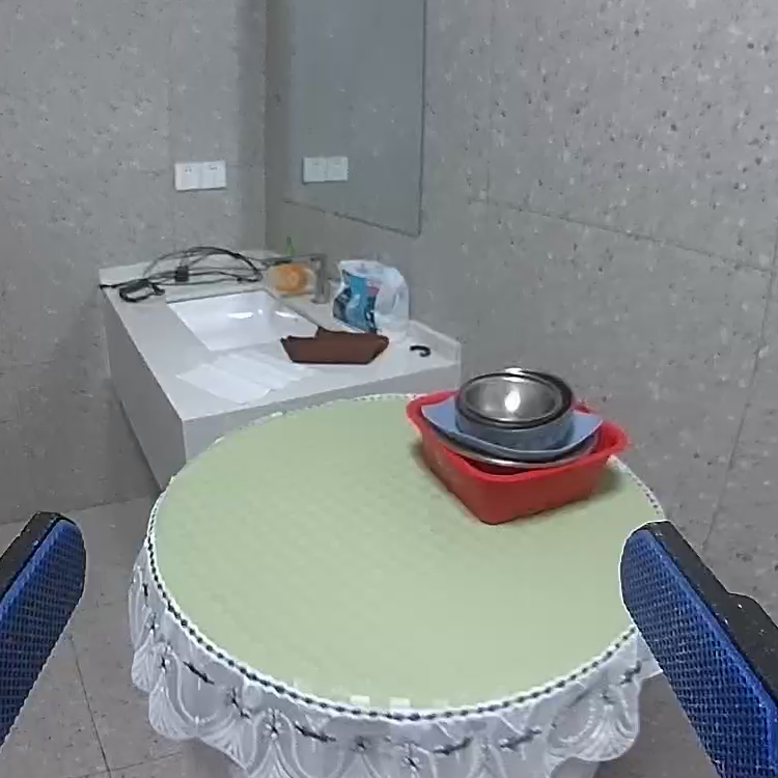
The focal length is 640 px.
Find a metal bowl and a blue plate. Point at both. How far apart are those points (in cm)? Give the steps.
Metal bowl: at (523, 410), depth ≈ 74.5 cm
Blue plate: at (442, 415), depth ≈ 77.1 cm
Difference in the image plane ≈ 9.6 cm
Depth difference = 77.1 − 74.5 = 2.6 cm
Total distance = √(difference in the image plane² + depth difference²) = √(9.6² + 2.6²) = 9.9 cm
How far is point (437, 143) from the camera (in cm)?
132.9
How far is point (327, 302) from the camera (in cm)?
178.9
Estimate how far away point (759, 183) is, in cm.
71.3
